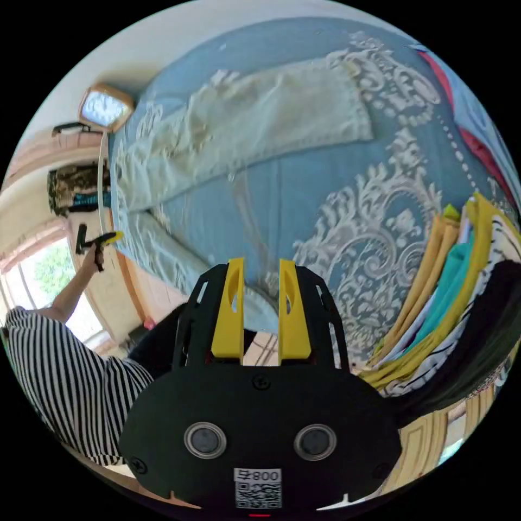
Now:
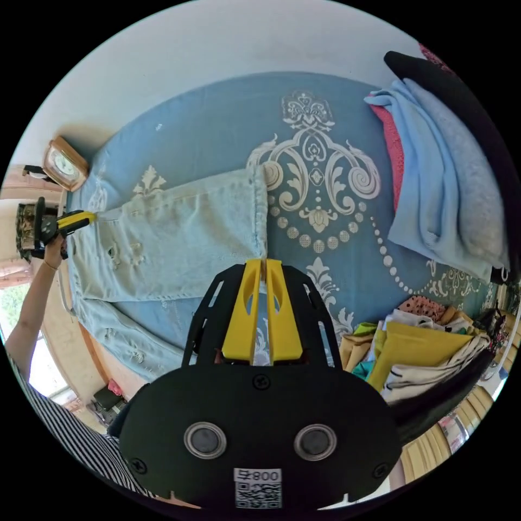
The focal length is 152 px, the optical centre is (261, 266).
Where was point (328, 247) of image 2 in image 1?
[410, 124]
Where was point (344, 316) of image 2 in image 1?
[433, 191]
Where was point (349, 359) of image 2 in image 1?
[442, 245]
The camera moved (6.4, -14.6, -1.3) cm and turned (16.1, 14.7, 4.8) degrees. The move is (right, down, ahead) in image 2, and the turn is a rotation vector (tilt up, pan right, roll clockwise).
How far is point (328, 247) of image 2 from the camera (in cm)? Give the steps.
Same point in image 1: (410, 124)
Lens distortion: too large to triangulate
Depth by eye: about 19.1 cm
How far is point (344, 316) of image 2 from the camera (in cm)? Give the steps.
Same point in image 1: (433, 191)
Lens distortion: too large to triangulate
Depth by eye: about 19.5 cm
